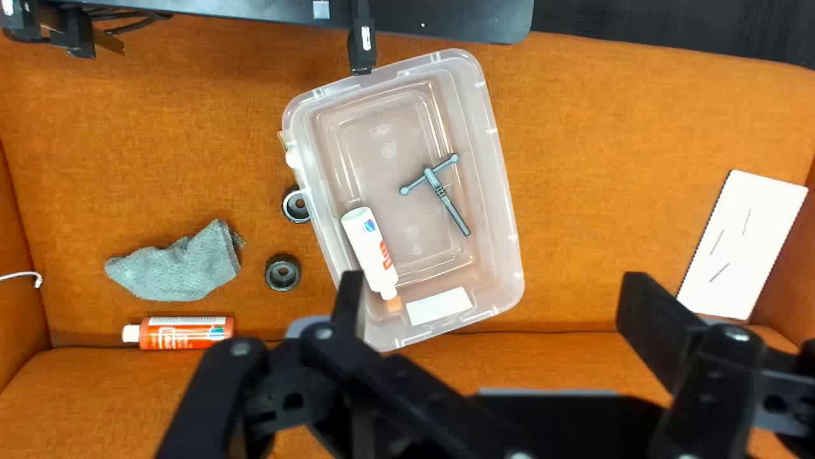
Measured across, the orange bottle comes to 54 mm.
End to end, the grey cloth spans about 195 mm.
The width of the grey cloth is 100 mm.
